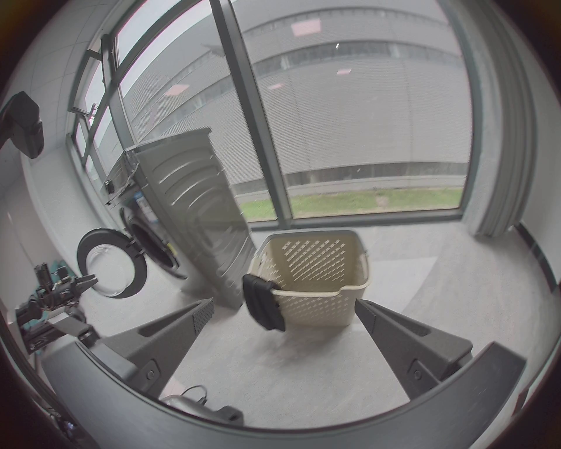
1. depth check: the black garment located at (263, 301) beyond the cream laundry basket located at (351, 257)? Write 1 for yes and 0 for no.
0
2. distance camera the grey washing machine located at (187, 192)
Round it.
50 centimetres.
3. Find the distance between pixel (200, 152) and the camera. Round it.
54 centimetres.
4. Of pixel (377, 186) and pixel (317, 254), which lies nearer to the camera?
Pixel (317, 254).
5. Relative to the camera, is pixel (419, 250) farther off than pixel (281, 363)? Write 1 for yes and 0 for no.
1
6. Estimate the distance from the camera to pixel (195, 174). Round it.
53 centimetres.
